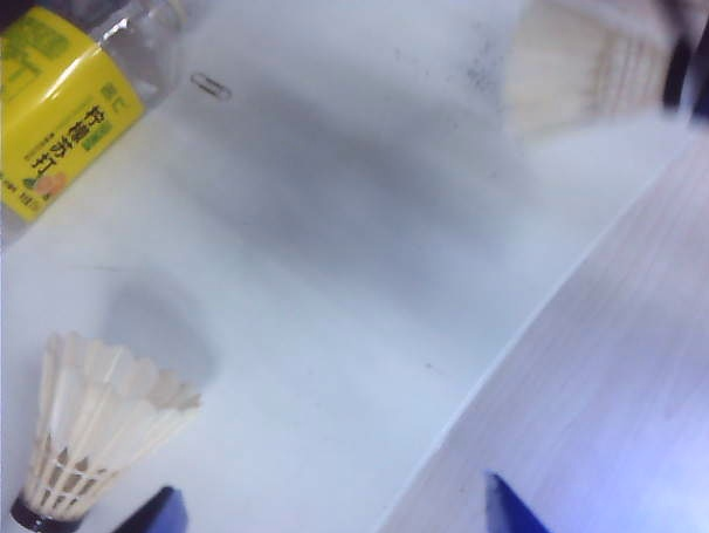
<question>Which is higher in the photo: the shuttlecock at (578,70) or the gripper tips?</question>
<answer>the shuttlecock at (578,70)</answer>
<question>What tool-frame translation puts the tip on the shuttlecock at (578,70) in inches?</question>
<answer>right 3.5 inches, up 1.9 inches and forward 6.9 inches</answer>
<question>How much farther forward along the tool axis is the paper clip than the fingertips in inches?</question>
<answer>10.5 inches</answer>
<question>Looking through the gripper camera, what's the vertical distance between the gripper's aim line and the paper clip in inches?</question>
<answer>up 1.3 inches</answer>
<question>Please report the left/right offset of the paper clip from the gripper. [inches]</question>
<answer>left 4.0 inches</answer>
